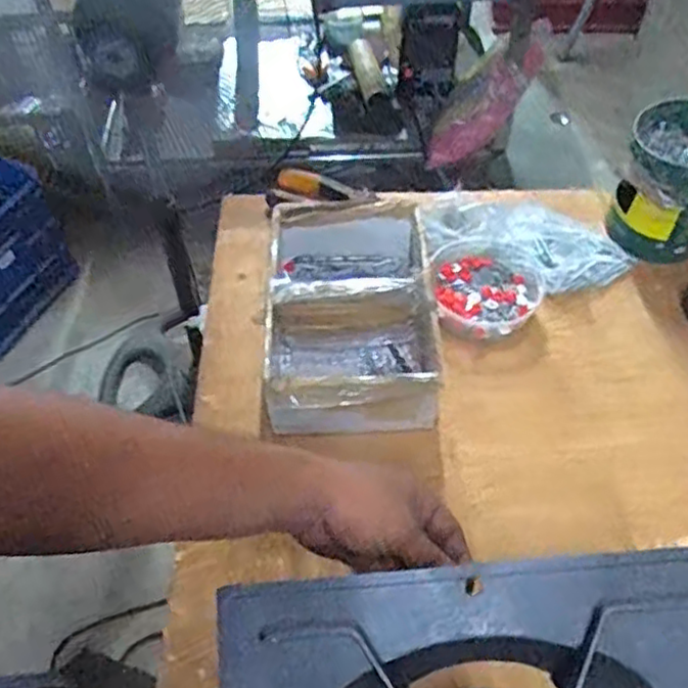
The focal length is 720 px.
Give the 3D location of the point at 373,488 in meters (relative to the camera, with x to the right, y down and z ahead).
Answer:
(0.019, 0.093, 0.467)

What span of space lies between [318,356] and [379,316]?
0.074 metres

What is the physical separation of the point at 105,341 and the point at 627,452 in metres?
1.383

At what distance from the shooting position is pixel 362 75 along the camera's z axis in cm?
187.2

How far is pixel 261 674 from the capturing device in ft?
1.348

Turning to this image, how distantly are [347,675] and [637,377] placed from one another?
1.341 feet

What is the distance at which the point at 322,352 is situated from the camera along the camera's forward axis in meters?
0.679

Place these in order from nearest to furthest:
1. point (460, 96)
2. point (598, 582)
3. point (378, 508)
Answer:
point (598, 582) → point (378, 508) → point (460, 96)

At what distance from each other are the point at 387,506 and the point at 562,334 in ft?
1.026

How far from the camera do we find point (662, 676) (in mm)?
398

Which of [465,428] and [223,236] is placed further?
[223,236]

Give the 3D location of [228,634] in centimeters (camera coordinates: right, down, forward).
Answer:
(-6.5, 16.4, 41.4)

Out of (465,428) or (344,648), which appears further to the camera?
(465,428)

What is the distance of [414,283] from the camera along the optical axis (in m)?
0.633

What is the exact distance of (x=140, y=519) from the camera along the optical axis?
41.5 centimetres

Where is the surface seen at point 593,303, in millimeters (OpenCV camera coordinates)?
(252, -42, 725)

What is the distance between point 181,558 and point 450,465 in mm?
234

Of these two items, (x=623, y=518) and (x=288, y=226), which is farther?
(x=288, y=226)

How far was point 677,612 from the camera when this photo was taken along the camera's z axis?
1.320 ft

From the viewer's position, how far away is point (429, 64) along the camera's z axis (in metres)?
1.835

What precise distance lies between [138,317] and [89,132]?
1.951ft

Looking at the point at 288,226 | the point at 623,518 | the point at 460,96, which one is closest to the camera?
the point at 623,518

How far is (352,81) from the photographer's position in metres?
1.882
